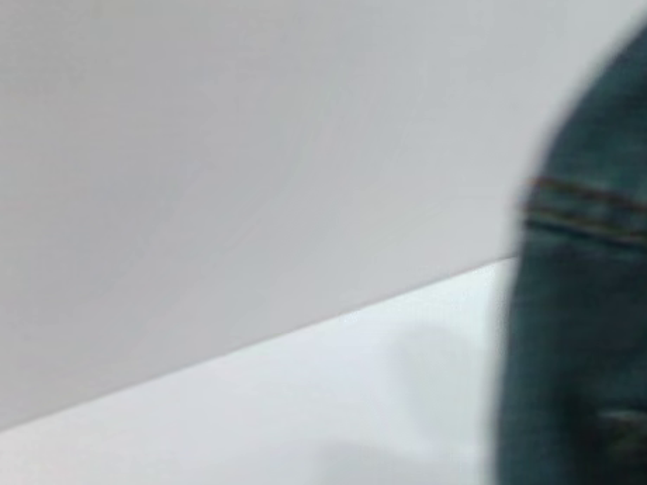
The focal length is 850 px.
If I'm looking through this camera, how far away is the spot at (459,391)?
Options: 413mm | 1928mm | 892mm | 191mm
413mm
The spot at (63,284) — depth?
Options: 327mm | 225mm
327mm
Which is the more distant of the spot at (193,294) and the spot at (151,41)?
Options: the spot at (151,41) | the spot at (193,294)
the spot at (193,294)
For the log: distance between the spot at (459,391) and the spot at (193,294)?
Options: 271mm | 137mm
137mm
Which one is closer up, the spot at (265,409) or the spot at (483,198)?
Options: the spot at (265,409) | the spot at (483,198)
the spot at (265,409)
